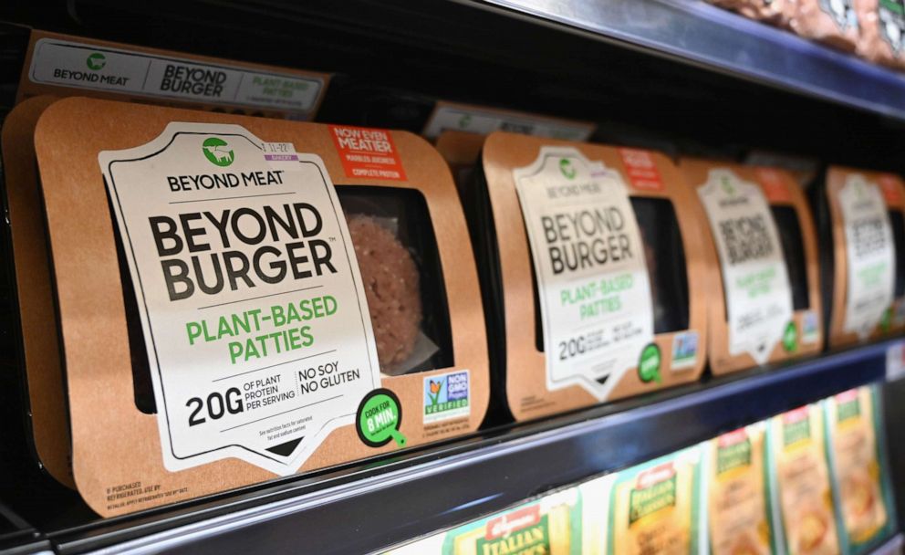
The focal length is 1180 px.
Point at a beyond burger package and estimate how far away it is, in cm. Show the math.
Pixel: (249, 298)
Edge pixels: (12, 222), (483, 335)
Size in the image = sqrt((483 - 12)^2 + (335 - 222)^2) = 484 px
Physical size: about 21.5 cm
Distance = focal length * physical size / size in the image = 1180 * 21.5 / 484 = 52.4 cm
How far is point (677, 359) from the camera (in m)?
0.726
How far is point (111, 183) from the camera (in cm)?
49.8
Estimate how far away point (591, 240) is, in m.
0.681
